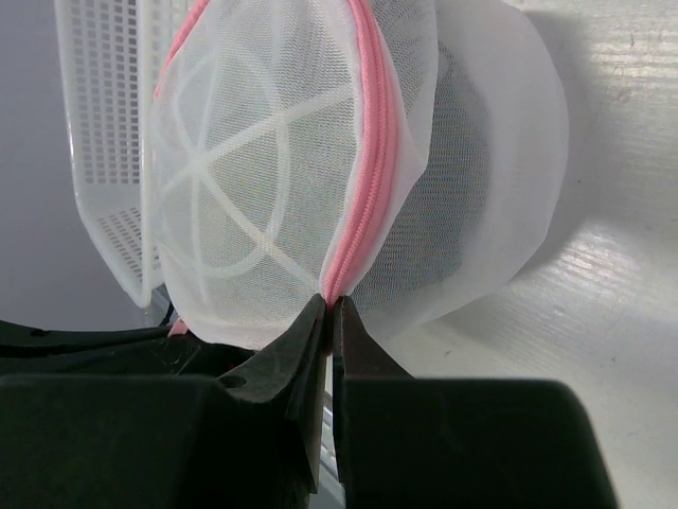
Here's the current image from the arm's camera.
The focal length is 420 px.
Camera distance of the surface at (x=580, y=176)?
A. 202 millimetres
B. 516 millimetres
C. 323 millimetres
A
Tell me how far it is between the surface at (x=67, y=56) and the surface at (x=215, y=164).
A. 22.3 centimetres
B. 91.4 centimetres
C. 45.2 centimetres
C
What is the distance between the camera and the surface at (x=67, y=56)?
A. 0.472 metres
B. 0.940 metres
A
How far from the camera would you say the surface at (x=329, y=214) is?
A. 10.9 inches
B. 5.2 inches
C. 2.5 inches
B
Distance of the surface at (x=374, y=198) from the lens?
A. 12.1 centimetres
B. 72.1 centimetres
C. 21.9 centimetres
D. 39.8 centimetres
A
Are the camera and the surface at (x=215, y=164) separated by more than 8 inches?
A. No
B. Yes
A
